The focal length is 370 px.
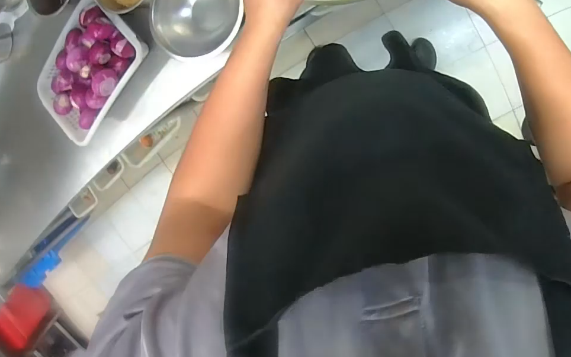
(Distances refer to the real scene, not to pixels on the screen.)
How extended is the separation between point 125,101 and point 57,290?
1.98 metres

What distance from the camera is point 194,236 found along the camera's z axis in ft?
1.21

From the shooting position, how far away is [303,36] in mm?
1319

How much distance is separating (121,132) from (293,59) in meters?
0.69

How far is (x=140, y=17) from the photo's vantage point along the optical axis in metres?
0.60

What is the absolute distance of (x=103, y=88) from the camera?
23.49 inches

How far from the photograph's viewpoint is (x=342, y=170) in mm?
265

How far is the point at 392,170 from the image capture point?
25.1 centimetres

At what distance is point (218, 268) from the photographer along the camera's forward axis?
0.23 meters

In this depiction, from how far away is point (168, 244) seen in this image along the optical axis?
36.6 centimetres

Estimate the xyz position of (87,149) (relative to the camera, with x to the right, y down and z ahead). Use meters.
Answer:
(-0.447, -0.068, 0.729)

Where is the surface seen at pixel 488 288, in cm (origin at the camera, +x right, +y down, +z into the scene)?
(10.8, 5.9, 16.7)

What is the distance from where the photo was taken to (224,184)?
393mm

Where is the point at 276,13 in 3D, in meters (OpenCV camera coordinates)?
(-0.017, -0.195, 0.400)
